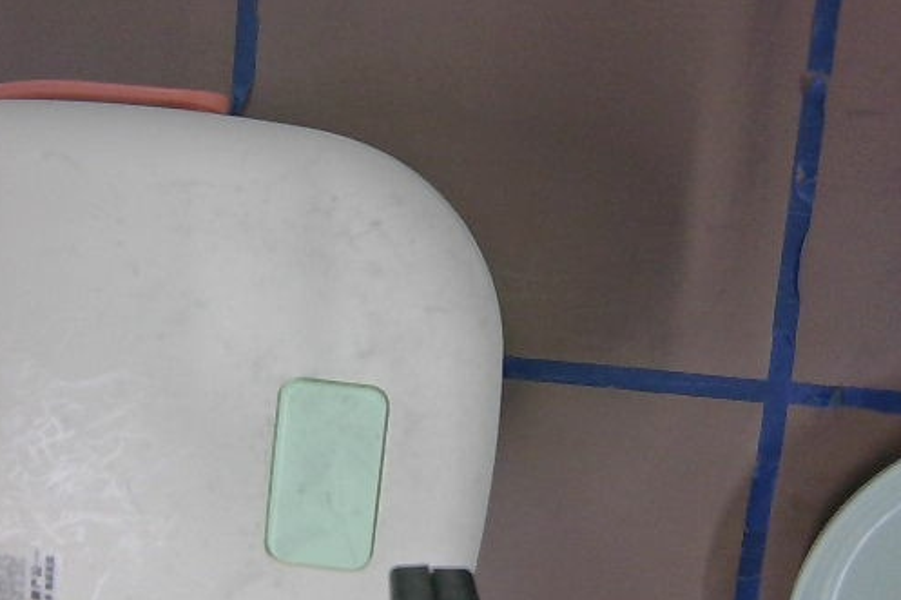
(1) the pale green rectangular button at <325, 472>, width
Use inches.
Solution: Approx. 1.0in.
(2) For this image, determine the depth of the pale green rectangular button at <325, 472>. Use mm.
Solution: Approx. 196mm.
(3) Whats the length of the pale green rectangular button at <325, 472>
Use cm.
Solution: Approx. 4.6cm.
